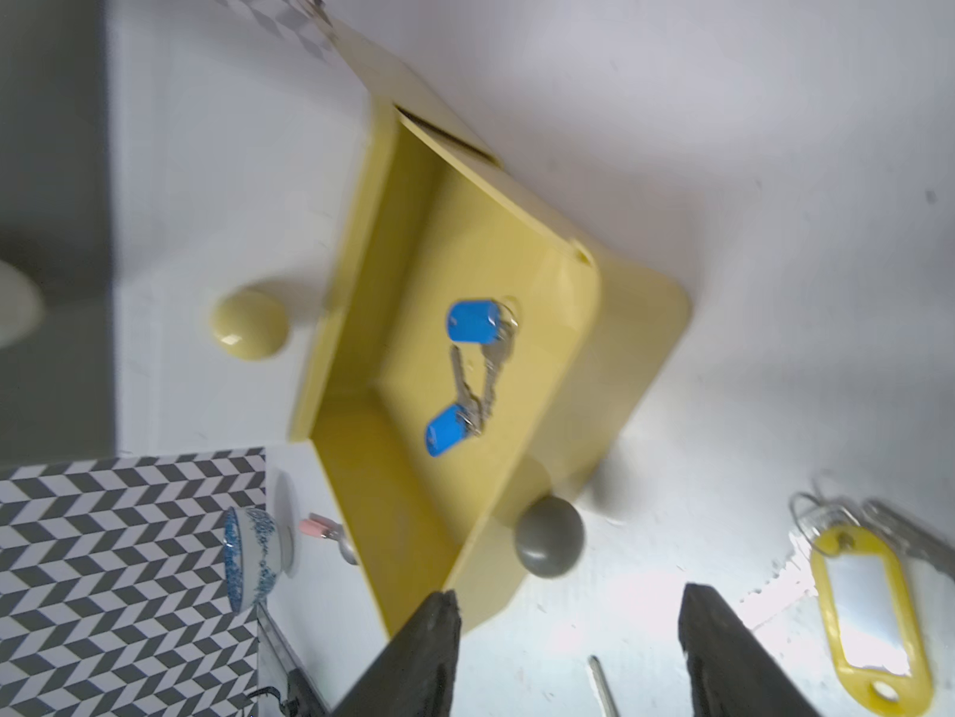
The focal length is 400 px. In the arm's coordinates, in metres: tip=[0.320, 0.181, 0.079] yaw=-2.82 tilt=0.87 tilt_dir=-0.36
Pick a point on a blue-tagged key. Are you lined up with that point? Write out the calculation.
Blue-tagged key: at (472, 317)
Going straight down, the gripper lands at: (672, 522)
Offset right in the image ~ -0.105 m
Offset up in the image ~ 0.079 m
Image right, in the arm's axes = (cos(yaw), sin(yaw)) = (cos(-2.82), sin(-2.82)) = (-0.949, -0.316)
Image up, in the arm's axes = (-sin(yaw), cos(yaw)) = (0.316, -0.949)
Move = offset right * image right + offset up * image up = -0.105 * (-0.949, -0.316) + 0.079 * (0.316, -0.949) = (0.125, -0.042) m
New position = tip + move = (0.320, 0.181) + (0.125, -0.042) = (0.445, 0.139) m
Distance to move = sqrt(0.125**2 + (-0.042)**2) = 0.132 m
Lined up (within 0.02 m)? 0.132 >= 0.02, so no
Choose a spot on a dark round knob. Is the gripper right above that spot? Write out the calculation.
Dark round knob: at (547, 531)
Going straight down, the gripper lands at: (672, 522)
Offset right in the image ~ -0.026 m
Offset up in the image ~ 0.000 m
Image right, in the arm's axes = (cos(yaw), sin(yaw)) = (cos(-2.82), sin(-2.82)) = (-0.949, -0.316)
Image up, in the arm's axes = (-sin(yaw), cos(yaw)) = (0.316, -0.949)
Move = offset right * image right + offset up * image up = -0.026 * (-0.949, -0.316) + 0.000 * (0.316, -0.949) = (0.025, 0.008) m
New position = tip + move = (0.320, 0.181) + (0.025, 0.008) = (0.345, 0.189) m
Distance to move = sqrt(0.025**2 + 0.008**2) = 0.026 m
Lined up (within 0.02 m)? 0.026 >= 0.02, so no
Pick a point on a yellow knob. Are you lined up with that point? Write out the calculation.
Yellow knob: at (249, 317)
Going straight down, the gripper lands at: (672, 522)
Offset right in the image ~ -0.128 m
Offset up in the image ~ 0.071 m
Image right, in the arm's axes = (cos(yaw), sin(yaw)) = (cos(-2.82), sin(-2.82)) = (-0.949, -0.316)
Image up, in the arm's axes = (-sin(yaw), cos(yaw)) = (0.316, -0.949)
Move = offset right * image right + offset up * image up = -0.128 * (-0.949, -0.316) + 0.071 * (0.316, -0.949) = (0.144, -0.027) m
New position = tip + move = (0.320, 0.181) + (0.144, -0.027) = (0.464, 0.154) m
Distance to move = sqrt(0.144**2 + (-0.027)**2) = 0.147 m
Lined up (within 0.02 m)? 0.147 >= 0.02, so no
